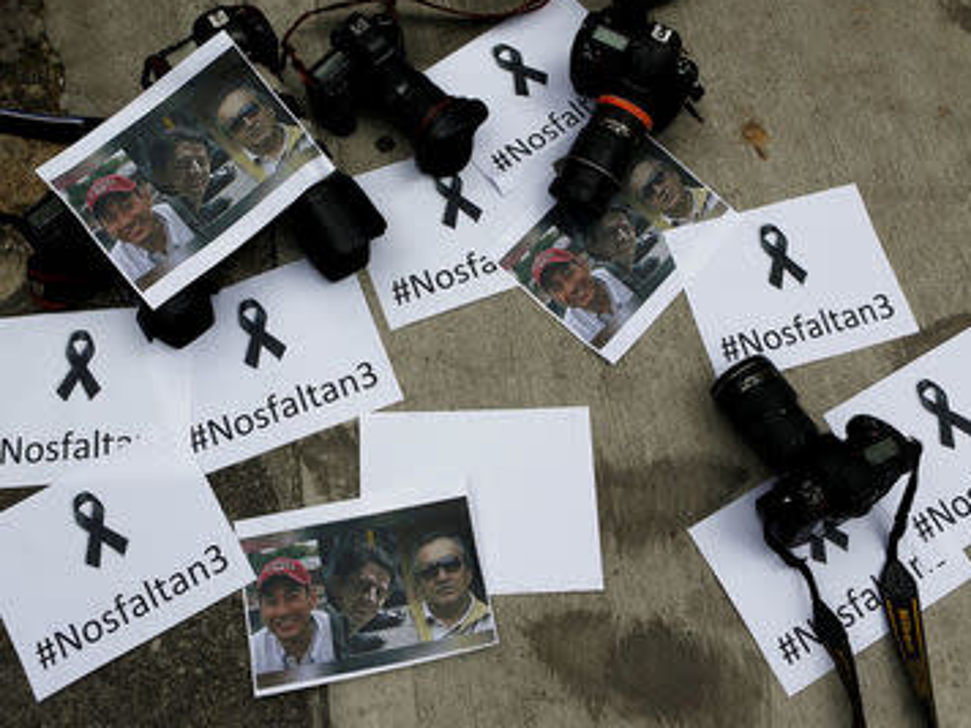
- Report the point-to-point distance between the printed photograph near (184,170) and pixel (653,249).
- 0.55 meters
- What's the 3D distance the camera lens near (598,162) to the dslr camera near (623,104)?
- 0.07 meters
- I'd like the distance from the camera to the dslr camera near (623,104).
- 1.43 meters
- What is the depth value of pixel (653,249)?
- 1.49 meters
